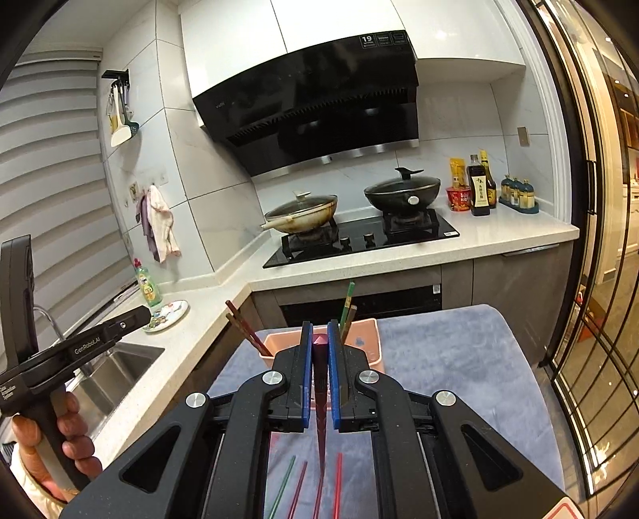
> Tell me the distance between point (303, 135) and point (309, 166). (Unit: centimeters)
approx. 17.9 cm
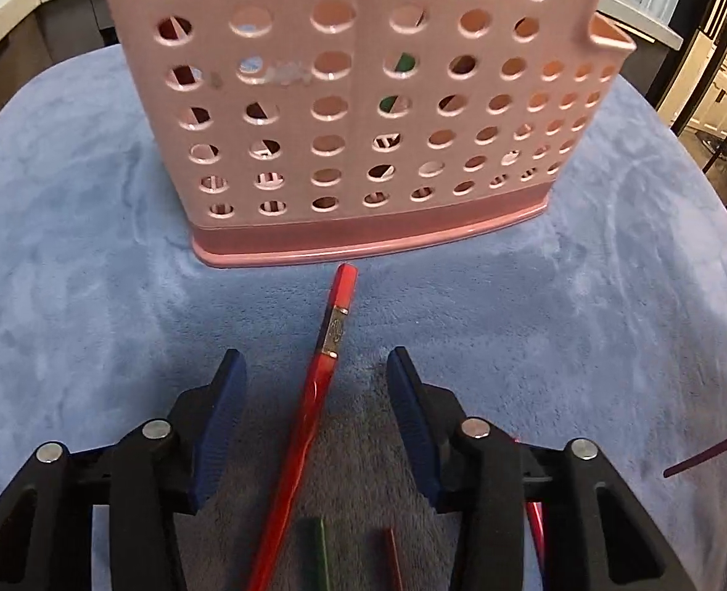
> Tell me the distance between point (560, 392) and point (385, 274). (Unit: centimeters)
approx. 9.3 cm
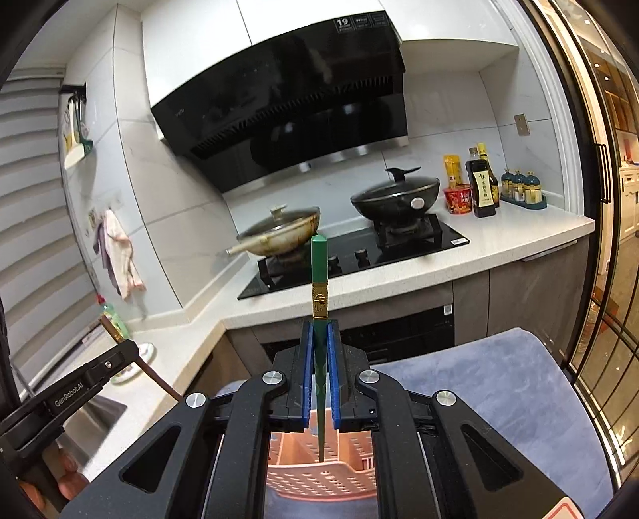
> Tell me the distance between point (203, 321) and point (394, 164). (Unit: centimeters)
approx. 100.7 cm
